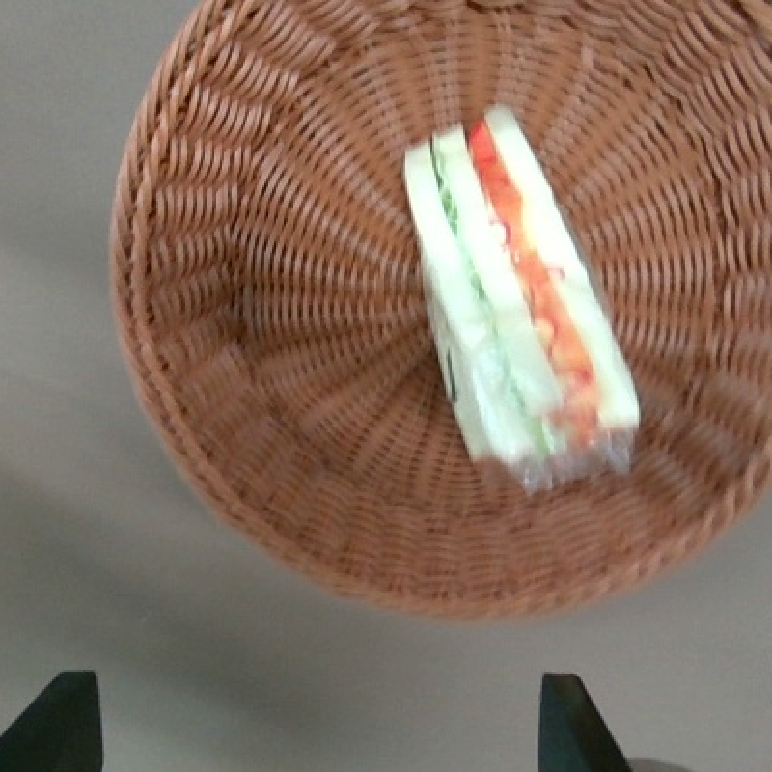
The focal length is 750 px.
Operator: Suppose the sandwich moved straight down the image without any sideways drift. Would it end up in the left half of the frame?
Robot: no
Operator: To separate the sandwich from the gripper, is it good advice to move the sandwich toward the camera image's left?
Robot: no
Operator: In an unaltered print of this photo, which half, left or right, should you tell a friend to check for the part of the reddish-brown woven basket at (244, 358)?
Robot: left
